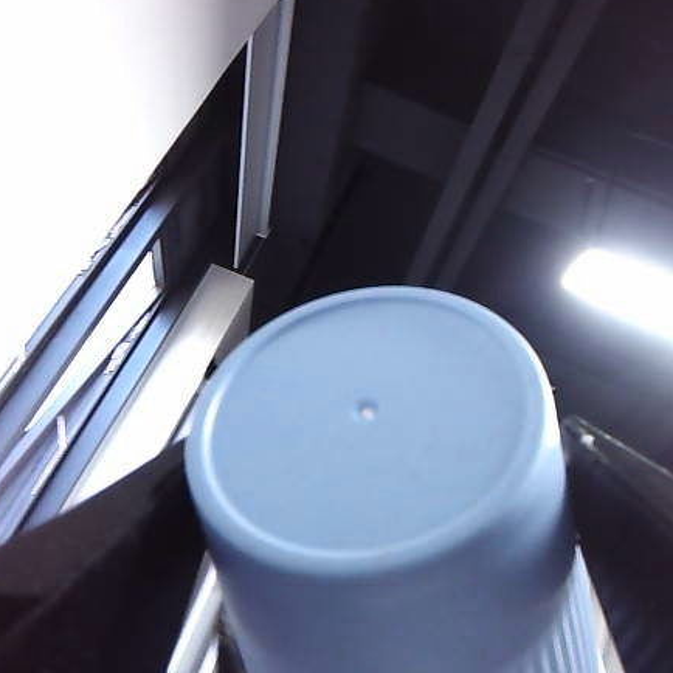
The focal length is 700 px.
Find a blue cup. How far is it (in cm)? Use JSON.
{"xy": [379, 458], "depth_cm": 9.8}
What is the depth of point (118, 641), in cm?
9.4
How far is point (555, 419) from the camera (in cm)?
10.4
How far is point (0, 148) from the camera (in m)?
1.143
